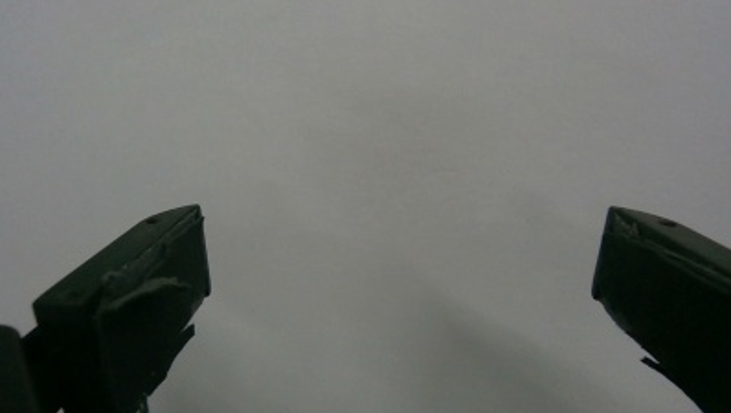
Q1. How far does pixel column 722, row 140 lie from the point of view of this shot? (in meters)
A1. Its depth is about 0.167 m.

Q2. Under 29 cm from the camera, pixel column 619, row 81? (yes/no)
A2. yes

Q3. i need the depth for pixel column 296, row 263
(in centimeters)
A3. Pixel column 296, row 263 sits about 15.3 cm away.

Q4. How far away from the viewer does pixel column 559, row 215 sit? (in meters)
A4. 0.156 m or so.

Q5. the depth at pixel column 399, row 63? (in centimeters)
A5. The depth is 19.4 cm.

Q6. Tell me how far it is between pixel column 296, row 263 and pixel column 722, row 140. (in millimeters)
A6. Around 183 mm, point to point.

